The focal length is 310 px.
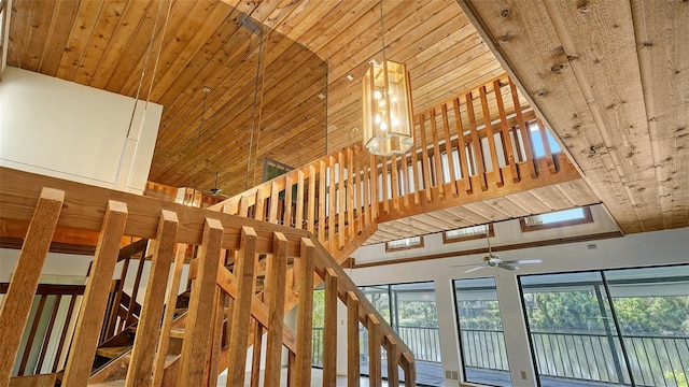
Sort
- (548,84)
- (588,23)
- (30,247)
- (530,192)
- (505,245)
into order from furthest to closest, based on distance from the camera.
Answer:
1. (505,245)
2. (530,192)
3. (548,84)
4. (588,23)
5. (30,247)

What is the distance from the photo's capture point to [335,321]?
1.69m

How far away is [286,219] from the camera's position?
3318mm

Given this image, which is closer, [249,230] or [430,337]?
[249,230]

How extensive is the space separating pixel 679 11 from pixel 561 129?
2.92ft

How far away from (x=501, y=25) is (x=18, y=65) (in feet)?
17.8

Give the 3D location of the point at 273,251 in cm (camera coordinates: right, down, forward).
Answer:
(-34, 28, 151)

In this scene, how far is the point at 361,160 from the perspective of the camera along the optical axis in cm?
438

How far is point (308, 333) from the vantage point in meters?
1.53

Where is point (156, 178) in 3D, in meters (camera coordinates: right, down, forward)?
(-4.71, -0.36, 7.89)

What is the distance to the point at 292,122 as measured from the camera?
17.8 ft

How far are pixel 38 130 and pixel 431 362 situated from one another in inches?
310

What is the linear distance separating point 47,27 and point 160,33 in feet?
3.76

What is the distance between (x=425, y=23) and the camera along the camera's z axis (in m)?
3.60

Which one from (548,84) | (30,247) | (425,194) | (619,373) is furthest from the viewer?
(619,373)

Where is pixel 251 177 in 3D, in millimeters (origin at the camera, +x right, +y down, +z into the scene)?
(-2220, -372, 7492)

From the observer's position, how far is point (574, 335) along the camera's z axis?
17.5ft

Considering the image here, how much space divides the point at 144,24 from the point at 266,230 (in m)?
3.34

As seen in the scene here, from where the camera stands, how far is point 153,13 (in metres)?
3.32

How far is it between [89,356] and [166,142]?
6.05 metres

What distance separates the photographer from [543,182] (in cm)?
309

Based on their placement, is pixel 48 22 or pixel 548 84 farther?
pixel 48 22

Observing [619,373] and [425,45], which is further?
[619,373]
